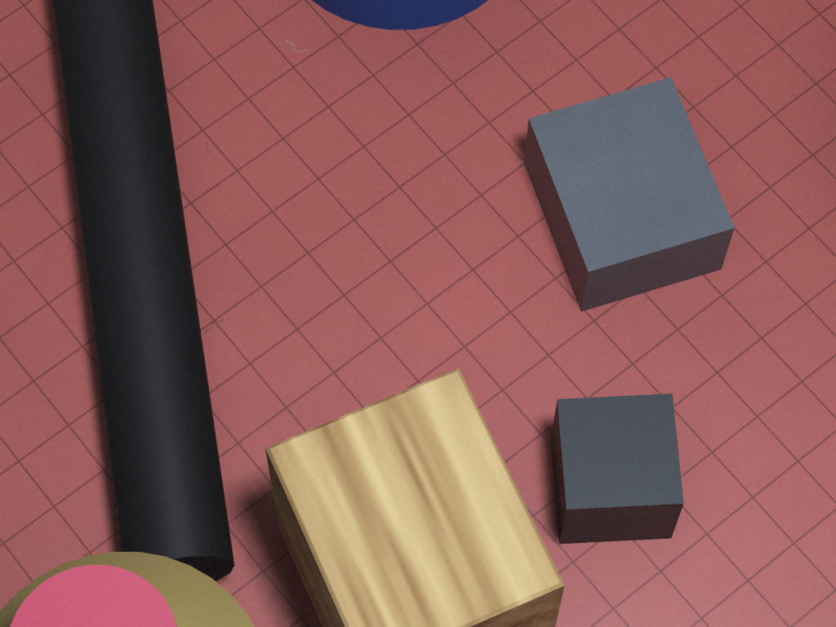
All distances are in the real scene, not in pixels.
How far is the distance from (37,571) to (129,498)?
0.03m

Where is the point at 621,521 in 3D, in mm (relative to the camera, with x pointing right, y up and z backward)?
(47, -47, -529)

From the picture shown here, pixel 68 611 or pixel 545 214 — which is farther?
pixel 545 214

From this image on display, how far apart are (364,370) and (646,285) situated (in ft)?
0.23

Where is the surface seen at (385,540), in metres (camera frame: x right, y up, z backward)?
(-0.007, -0.047, -0.484)

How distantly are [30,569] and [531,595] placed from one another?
0.13m

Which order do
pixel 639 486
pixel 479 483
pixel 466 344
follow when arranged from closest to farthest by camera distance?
1. pixel 479 483
2. pixel 639 486
3. pixel 466 344

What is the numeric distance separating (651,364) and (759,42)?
9.4cm

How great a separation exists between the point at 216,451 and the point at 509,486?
0.08m

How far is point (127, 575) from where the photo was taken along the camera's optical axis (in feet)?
1.33

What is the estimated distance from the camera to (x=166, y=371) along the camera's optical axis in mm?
532

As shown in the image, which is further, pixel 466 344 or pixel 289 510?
pixel 466 344

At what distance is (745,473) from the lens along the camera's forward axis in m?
0.55

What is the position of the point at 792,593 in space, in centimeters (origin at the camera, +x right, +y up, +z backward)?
(8.7, -6.5, -53.8)

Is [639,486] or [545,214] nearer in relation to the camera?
[639,486]

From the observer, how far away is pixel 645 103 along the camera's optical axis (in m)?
0.56

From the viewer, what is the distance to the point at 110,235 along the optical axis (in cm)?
54.6

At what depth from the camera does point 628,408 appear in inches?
20.77

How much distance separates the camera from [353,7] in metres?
0.59

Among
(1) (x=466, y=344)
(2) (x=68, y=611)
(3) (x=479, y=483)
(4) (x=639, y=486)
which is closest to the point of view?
(2) (x=68, y=611)

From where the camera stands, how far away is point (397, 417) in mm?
495

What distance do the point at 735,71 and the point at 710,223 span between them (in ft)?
0.20

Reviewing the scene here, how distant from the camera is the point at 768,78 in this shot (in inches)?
23.26
